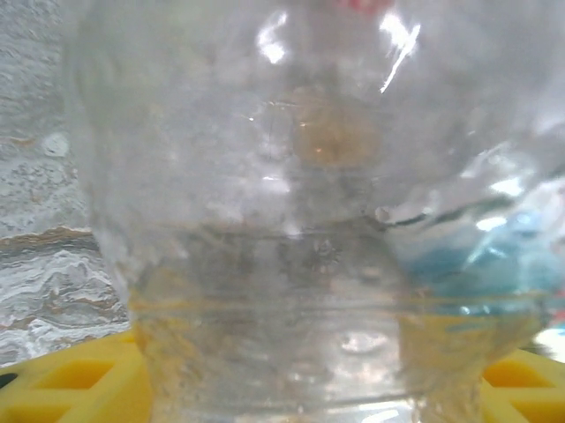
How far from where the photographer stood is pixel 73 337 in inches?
5.73

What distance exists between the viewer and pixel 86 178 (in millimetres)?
143

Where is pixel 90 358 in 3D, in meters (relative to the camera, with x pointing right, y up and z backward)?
(-0.037, -0.028, -0.065)

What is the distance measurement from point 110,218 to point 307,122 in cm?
9.1

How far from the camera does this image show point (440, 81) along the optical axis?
14.4 cm

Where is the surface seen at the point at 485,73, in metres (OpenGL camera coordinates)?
(0.084, 0.058, -0.144)

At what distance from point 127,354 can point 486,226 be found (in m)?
0.142

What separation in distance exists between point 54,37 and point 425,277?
0.184 meters

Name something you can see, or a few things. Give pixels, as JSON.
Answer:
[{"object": "clear plastic bottle", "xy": [291, 221]}]

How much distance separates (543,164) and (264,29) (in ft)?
0.431

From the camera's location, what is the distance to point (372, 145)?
0.474ft

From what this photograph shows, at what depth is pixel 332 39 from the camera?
0.469 feet

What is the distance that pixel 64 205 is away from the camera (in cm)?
14.4

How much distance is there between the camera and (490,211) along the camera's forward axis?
14.6 centimetres

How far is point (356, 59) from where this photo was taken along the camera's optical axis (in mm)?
143
